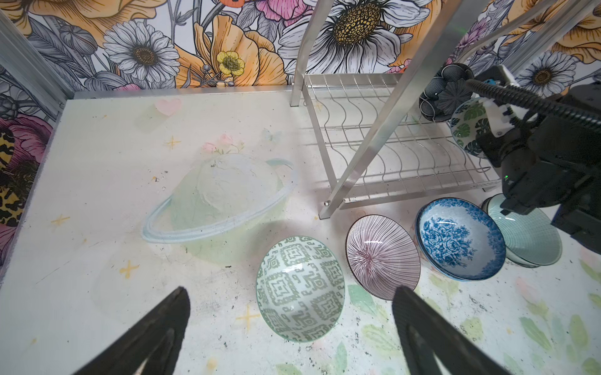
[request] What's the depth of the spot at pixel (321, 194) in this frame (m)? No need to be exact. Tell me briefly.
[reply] 0.40 m.
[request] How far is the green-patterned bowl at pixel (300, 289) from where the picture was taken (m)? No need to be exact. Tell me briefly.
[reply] Its depth is about 0.32 m.
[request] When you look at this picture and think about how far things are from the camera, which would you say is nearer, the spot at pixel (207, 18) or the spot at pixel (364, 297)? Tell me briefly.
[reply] The spot at pixel (364, 297) is closer.
